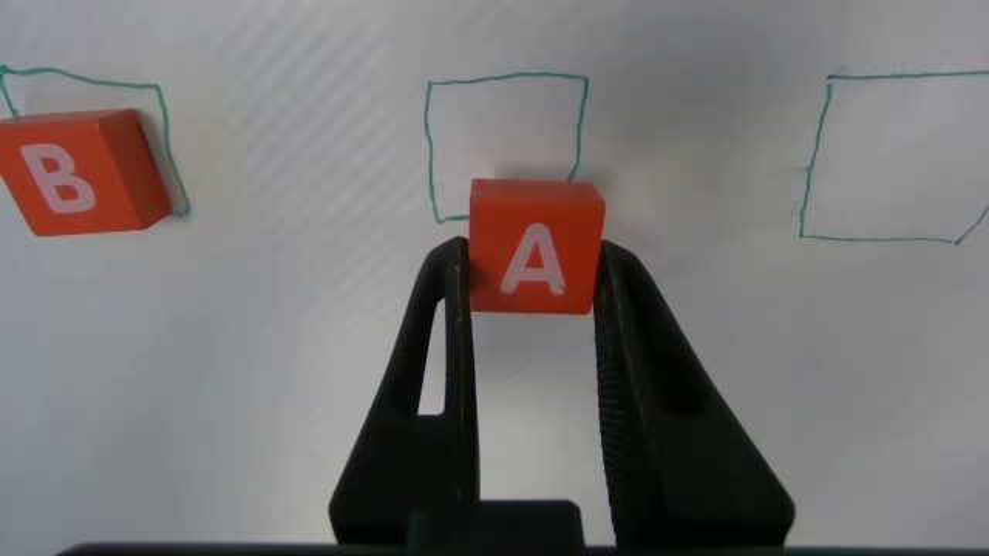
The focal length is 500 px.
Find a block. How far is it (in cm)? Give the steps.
Pixel: (536, 218)
Edge pixels: (470, 244), (598, 249)
Span in the image = √((598 - 470)² + (249 - 244)²) = 128 px
Physical span ≈ 2.8 cm
Distance = focal length · physical span / span in the image = 500 · 2.8 / 128 = 10.9 cm
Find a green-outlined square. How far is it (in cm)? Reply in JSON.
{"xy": [519, 74], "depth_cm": 12.6}
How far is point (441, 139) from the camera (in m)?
0.13
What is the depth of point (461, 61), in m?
0.12
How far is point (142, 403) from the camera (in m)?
0.18
